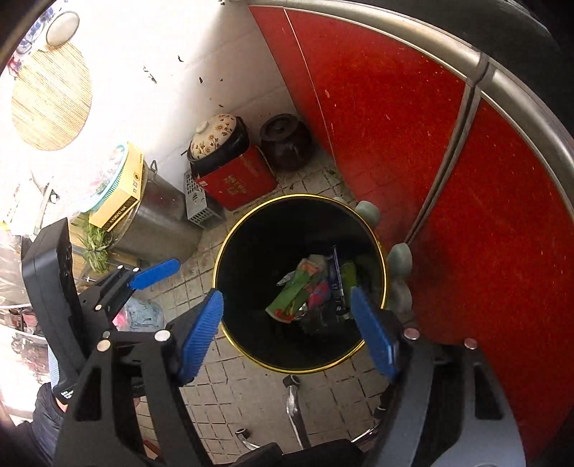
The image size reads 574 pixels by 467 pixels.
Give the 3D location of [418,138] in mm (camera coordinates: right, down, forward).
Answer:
(136, -102, 185)

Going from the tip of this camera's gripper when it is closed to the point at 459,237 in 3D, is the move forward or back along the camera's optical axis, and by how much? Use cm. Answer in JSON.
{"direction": "forward", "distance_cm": 6.0}

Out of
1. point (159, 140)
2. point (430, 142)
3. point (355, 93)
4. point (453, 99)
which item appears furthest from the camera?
point (159, 140)

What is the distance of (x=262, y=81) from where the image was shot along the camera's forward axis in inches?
28.15

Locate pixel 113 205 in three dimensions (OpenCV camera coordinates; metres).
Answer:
(-0.607, -0.108, 0.579)

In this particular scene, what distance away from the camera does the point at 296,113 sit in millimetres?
889

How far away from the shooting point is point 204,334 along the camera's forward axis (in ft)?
0.287

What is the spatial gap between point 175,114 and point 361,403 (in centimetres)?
127.8

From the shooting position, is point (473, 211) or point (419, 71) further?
point (473, 211)

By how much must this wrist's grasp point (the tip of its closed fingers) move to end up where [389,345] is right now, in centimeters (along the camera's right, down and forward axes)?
(3.6, 0.4, -6.0)

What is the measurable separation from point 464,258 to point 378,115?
20.9 centimetres

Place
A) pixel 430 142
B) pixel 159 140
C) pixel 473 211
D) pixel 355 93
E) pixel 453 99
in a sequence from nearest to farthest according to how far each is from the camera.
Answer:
pixel 453 99
pixel 473 211
pixel 430 142
pixel 355 93
pixel 159 140

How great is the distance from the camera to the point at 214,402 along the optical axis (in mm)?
701

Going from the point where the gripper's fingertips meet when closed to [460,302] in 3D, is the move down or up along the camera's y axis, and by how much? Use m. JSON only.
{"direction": "down", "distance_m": 0.054}

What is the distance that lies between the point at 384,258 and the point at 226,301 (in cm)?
23.3

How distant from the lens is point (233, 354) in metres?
0.757

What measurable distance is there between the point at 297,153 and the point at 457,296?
2.446ft

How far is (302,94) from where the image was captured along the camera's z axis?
58.5 centimetres

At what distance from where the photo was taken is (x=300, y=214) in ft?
1.181

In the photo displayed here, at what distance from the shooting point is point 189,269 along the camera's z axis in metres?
0.954

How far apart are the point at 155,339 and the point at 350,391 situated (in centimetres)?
75.4

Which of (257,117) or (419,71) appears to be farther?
(257,117)

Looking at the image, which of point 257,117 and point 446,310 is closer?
point 446,310

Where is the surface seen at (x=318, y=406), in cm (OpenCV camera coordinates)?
(10.3, 58.9, 59.8)

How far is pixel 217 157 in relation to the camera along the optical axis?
70.9cm

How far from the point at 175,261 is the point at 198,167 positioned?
62.5 cm

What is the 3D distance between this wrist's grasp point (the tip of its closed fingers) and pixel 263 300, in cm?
31.4
